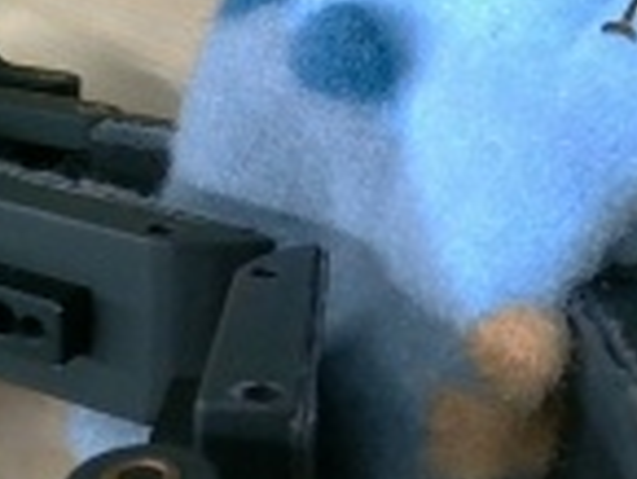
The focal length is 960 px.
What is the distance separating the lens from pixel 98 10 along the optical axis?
8.82 inches

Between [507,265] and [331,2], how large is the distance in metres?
0.04

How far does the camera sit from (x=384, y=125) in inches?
4.54

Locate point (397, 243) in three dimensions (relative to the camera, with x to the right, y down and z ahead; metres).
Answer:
(0.009, 0.001, 0.111)

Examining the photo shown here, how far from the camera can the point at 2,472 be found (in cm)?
18.8

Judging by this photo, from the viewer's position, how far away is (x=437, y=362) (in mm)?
105

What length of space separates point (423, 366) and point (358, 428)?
0.44 inches

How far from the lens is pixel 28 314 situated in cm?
11.0

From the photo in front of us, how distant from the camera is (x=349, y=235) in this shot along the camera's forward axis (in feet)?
0.39

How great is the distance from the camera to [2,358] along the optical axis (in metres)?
0.12

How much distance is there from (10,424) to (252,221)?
9.3 centimetres

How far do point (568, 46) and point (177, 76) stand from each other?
10.2 centimetres

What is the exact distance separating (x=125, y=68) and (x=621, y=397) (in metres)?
0.16

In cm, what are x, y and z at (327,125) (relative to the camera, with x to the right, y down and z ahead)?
(0.1, -1.4, 11.9)

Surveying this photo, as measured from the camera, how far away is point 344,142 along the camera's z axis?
0.386 ft

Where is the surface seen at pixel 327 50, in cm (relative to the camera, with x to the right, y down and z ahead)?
(0.1, -2.3, 11.7)

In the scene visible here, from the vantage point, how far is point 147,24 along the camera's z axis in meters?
0.21
